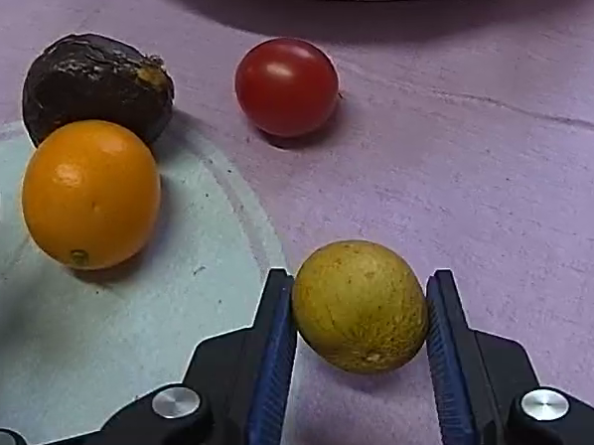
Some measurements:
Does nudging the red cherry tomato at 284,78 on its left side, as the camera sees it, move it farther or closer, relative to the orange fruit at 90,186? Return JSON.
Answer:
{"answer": "farther"}
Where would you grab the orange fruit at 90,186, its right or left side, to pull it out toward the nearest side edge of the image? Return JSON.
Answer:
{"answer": "left"}
